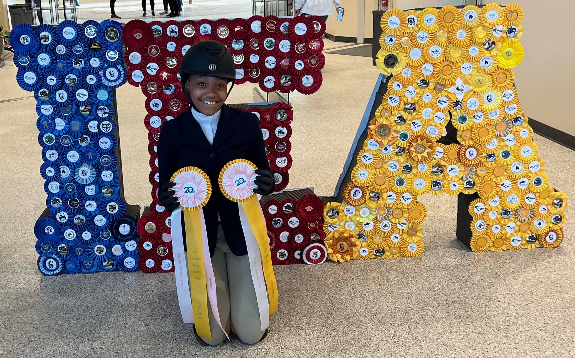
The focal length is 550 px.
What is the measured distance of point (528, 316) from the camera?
2139 millimetres

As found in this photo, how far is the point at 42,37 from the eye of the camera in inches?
86.8

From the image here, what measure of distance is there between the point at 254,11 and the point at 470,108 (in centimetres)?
107

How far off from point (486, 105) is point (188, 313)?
155 cm

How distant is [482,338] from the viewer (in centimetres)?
201

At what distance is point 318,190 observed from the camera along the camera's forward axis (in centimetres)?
354

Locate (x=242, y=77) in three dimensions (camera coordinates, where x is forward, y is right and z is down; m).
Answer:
(2.32, -0.19, -0.43)

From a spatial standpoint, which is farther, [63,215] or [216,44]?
[63,215]

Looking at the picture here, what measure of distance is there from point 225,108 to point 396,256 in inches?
46.1

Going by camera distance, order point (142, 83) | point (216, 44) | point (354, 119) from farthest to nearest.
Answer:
point (354, 119)
point (142, 83)
point (216, 44)

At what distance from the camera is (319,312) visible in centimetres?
220

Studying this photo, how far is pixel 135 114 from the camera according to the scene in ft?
18.1

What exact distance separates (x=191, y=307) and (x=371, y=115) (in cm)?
115

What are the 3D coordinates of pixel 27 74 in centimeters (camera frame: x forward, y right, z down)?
(225, -107, -43)

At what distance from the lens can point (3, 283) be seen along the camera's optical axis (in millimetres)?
2463

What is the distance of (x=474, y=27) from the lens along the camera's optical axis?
230cm

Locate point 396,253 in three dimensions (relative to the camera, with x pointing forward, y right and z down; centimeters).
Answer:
(262, 52, 36)

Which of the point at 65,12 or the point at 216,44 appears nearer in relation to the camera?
the point at 216,44

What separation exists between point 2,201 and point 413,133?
2.55 metres

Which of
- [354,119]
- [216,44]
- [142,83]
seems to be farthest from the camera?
[354,119]

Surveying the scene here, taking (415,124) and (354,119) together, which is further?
(354,119)

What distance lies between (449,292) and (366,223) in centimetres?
48

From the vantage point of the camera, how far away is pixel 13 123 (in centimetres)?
521
